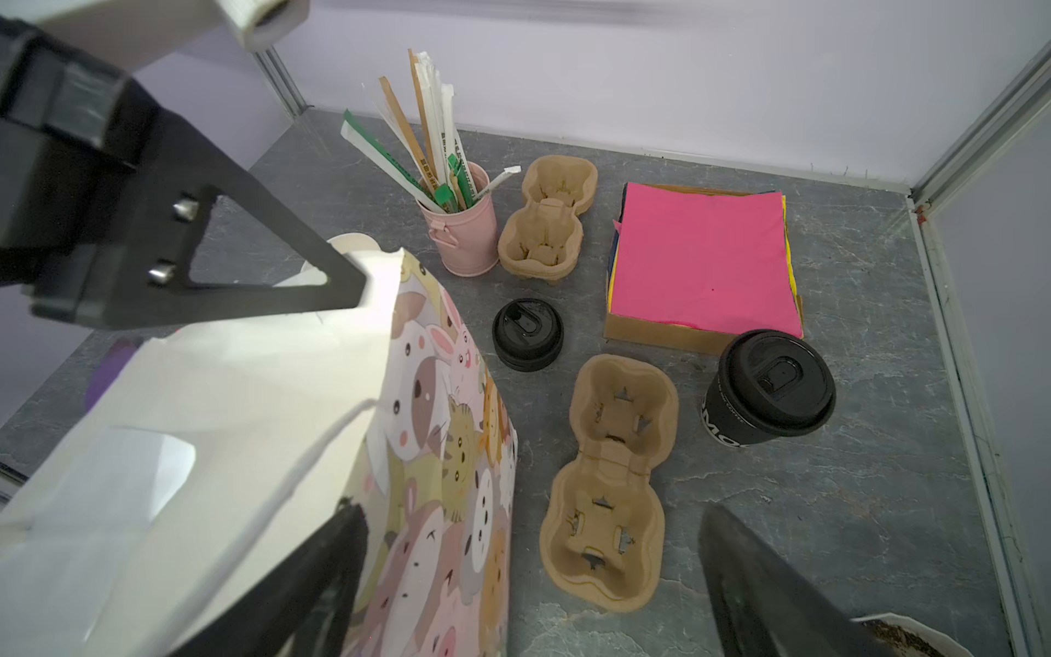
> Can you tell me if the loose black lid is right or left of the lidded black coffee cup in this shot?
left
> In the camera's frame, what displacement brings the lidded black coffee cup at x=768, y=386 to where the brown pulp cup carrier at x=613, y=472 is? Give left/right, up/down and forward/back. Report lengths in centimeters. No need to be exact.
left: 12 cm / down: 9 cm / forward: 5 cm
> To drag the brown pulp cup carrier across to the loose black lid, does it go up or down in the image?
up
